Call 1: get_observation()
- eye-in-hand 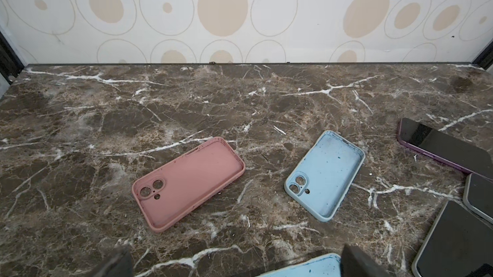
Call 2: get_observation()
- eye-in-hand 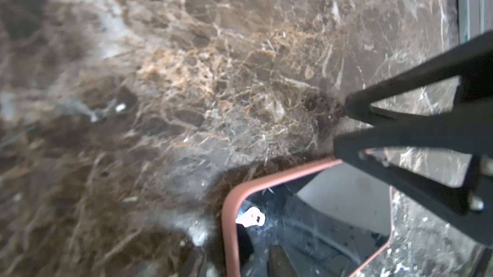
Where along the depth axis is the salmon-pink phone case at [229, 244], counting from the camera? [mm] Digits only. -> 98
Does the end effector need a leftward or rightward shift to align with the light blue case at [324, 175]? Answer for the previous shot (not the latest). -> right
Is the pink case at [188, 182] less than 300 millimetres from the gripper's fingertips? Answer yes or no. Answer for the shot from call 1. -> Yes.
